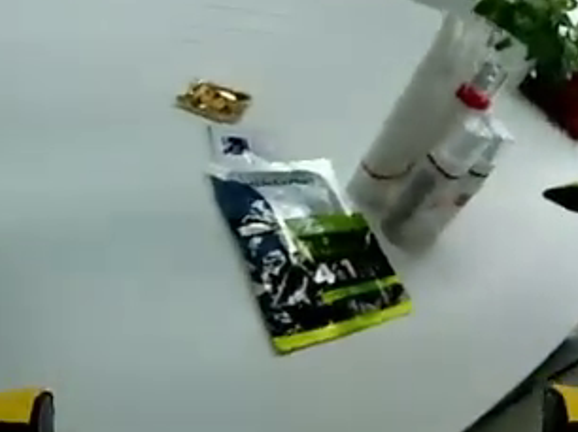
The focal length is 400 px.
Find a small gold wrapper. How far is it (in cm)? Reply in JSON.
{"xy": [216, 104], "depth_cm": 37.5}
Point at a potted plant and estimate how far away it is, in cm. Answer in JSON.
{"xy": [544, 44], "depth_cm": 81.0}
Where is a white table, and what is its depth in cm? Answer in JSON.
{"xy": [29, 178], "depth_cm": 24.0}
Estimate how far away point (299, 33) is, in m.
0.601
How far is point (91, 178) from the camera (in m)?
0.263
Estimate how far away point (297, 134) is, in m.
0.391
